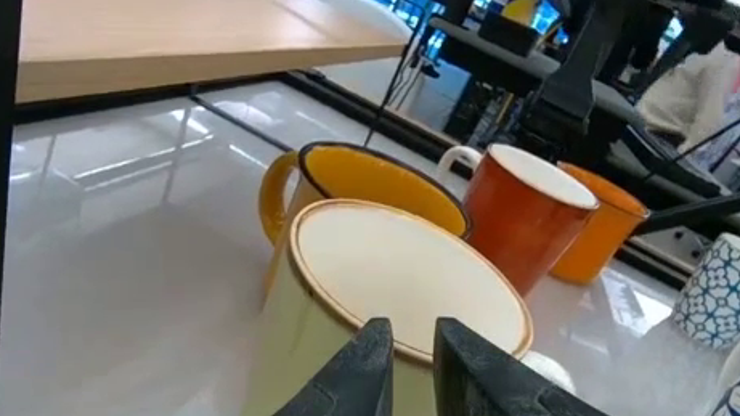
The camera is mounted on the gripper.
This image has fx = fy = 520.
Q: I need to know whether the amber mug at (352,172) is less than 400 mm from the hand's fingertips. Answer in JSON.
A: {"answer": true}
